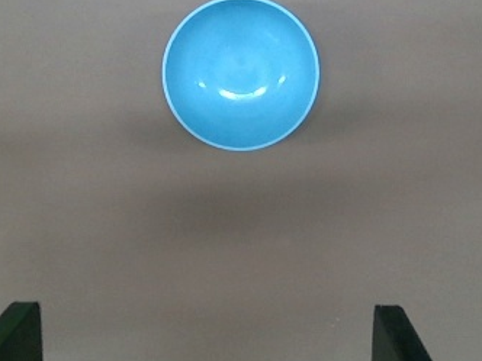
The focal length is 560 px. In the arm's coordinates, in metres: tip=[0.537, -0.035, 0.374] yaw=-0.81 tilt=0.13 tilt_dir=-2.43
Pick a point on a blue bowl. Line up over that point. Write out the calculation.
Blue bowl: at (238, 58)
Spot straight below the gripper: (237, 86)
Offset right in the picture ≈ 0.002 m
Offset up in the picture ≈ 0.027 m
Picture right, in the arm's axes = (cos(yaw), sin(yaw)) = (cos(-0.81), sin(-0.81)) = (0.689, -0.724)
Picture up, in the arm's axes = (-sin(yaw), cos(yaw)) = (0.724, 0.689)
Move = offset right × picture right + offset up × picture up = 0.002 × (0.689, -0.724) + 0.027 × (0.724, 0.689) = (0.021, 0.017) m
New position = tip + move = (0.537, -0.035) + (0.021, 0.017) = (0.558, -0.018) m
Distance to move = √(0.021² + 0.017²) = 0.027 m
Lined up to begin with (within 0.02 m)? 0.027 ≥ 0.02, so no
